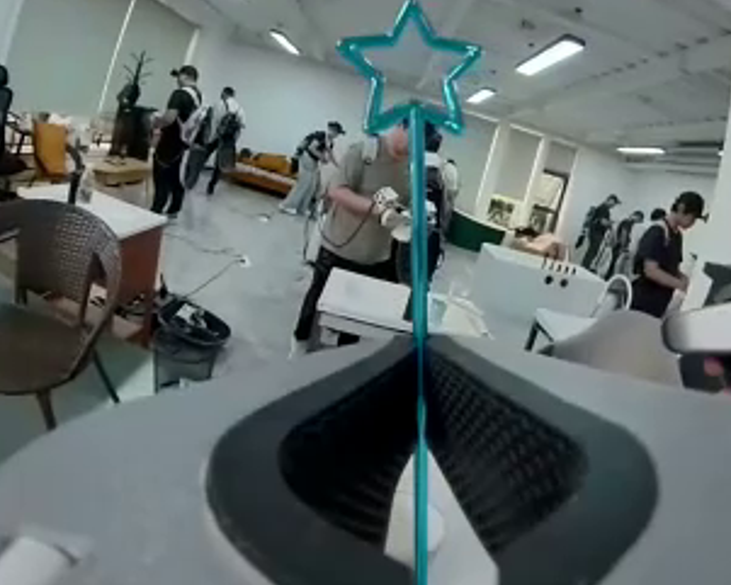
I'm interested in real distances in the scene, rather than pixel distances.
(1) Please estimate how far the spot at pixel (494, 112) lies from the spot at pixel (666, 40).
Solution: approximately 91.6in
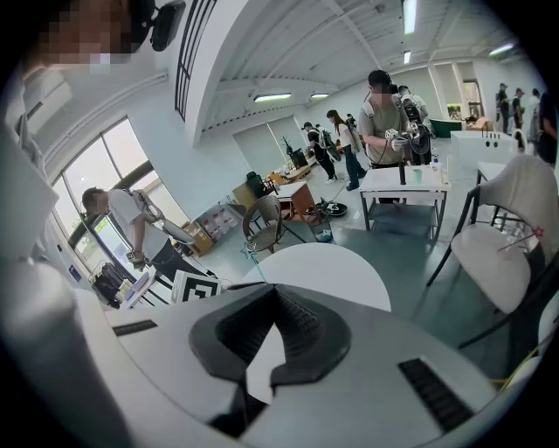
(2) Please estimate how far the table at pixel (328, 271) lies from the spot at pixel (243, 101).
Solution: approximately 162.4in
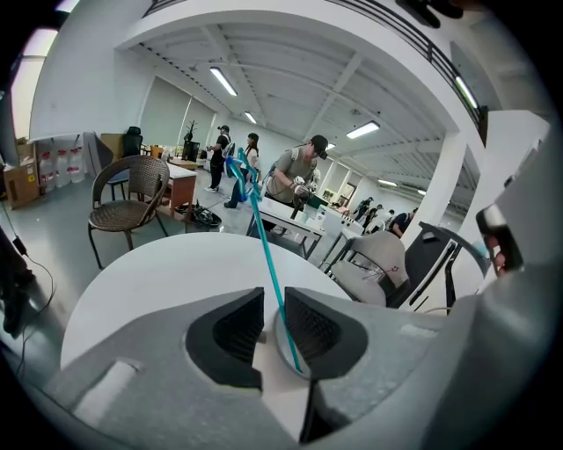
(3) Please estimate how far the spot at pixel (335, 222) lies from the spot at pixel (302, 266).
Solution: approximately 154.2in
